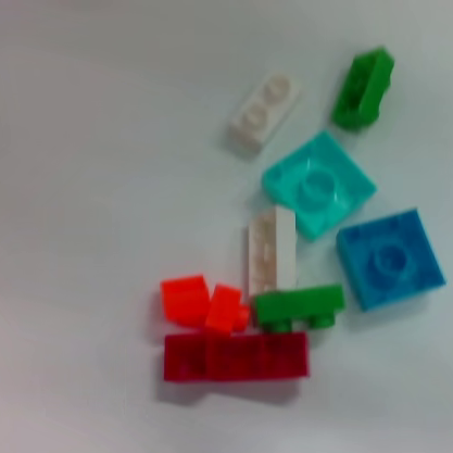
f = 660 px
camera depth of the small white block near (268,105) = 253 mm
distance the green block near (367,82) to the small white block near (268,105) = 41 mm
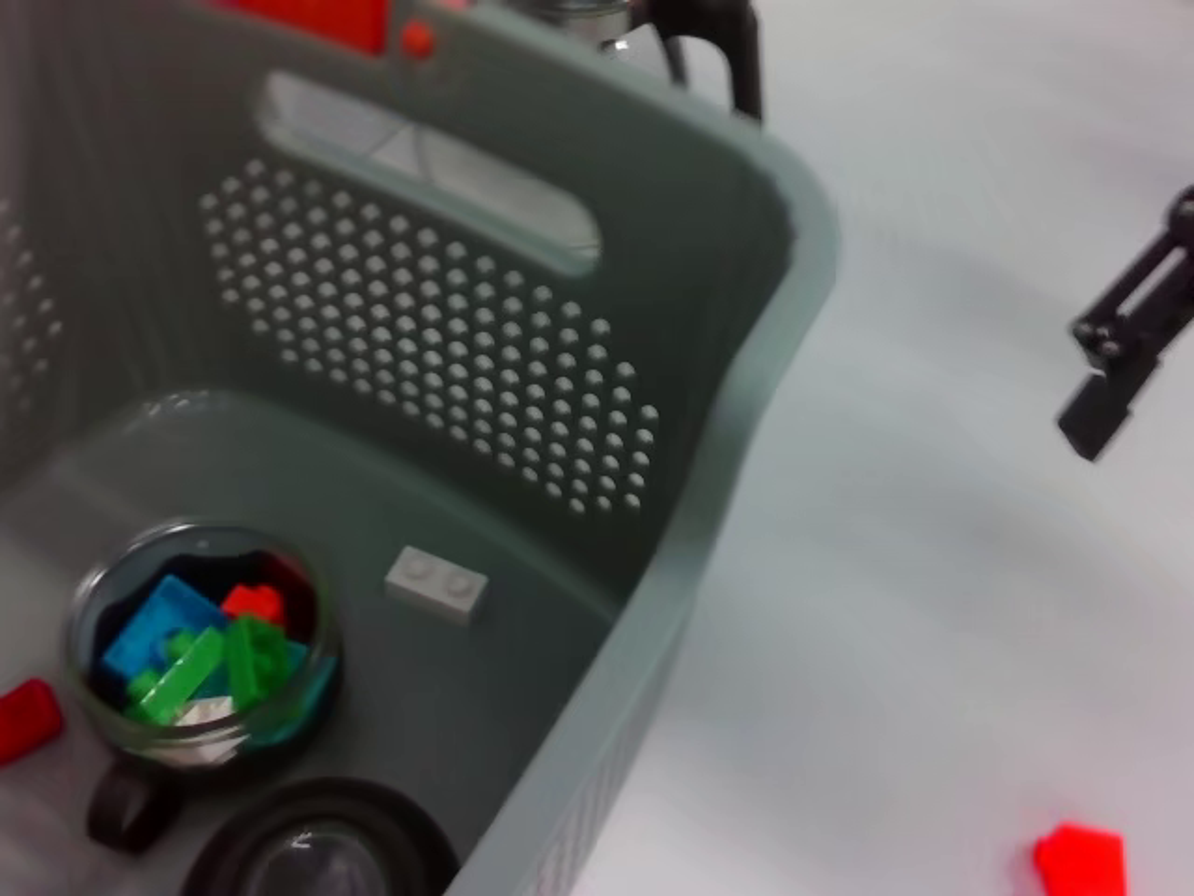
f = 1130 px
camera depth of the small block near (420,579) = 382 mm
distance the red block near (1079,859) to the small block near (420,579) = 221 mm
